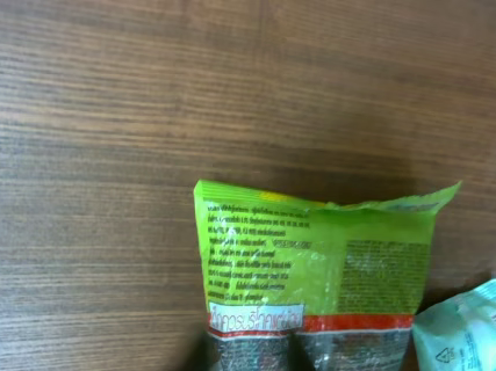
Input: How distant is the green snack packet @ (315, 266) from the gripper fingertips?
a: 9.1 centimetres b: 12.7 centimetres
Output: a
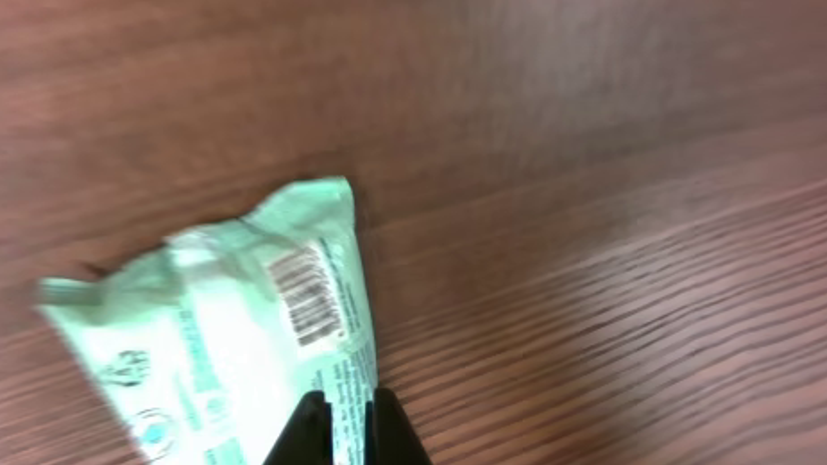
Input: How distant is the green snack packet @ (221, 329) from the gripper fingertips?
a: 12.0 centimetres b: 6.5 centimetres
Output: b
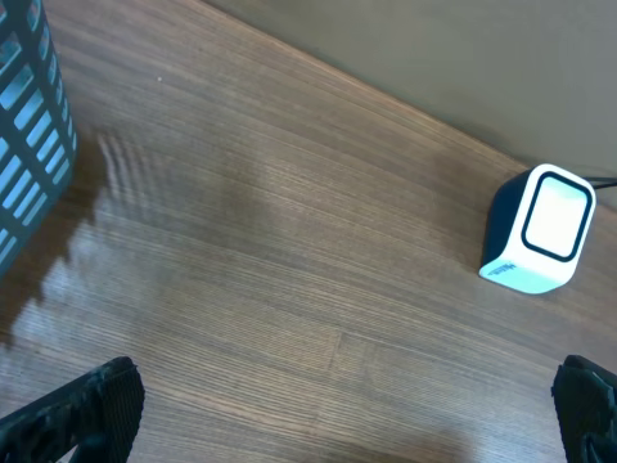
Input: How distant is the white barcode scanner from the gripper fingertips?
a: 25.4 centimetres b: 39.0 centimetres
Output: b
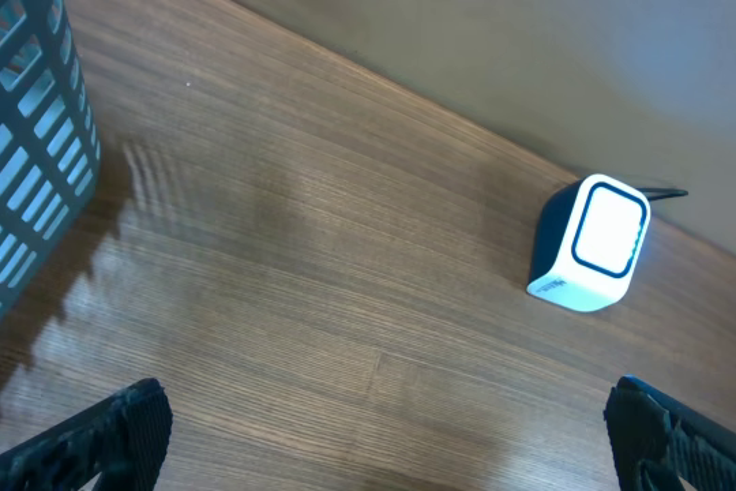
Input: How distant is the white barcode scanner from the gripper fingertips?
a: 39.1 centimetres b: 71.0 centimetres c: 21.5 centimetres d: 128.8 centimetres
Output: a
